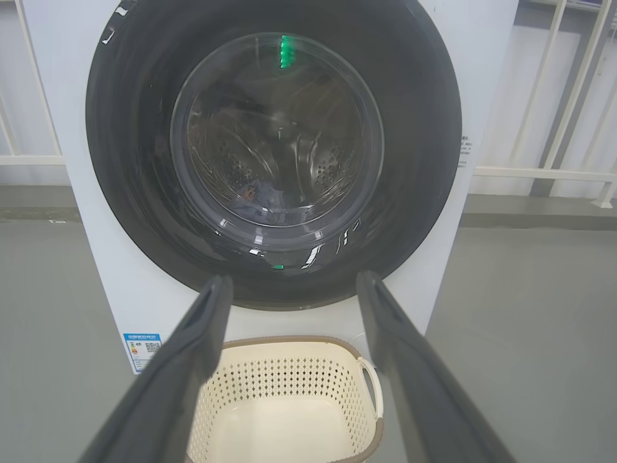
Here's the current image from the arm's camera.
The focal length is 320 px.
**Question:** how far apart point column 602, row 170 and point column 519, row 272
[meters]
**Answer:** Around 0.871 meters, point to point.

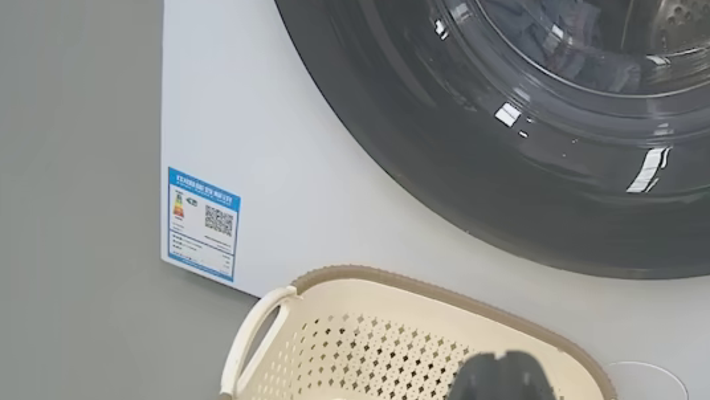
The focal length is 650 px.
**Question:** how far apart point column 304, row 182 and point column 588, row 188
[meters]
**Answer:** Around 0.235 meters, point to point.

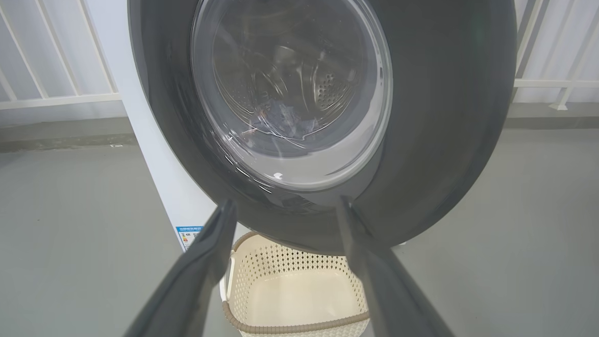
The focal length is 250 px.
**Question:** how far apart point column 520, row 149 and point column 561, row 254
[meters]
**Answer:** Around 0.649 meters, point to point.

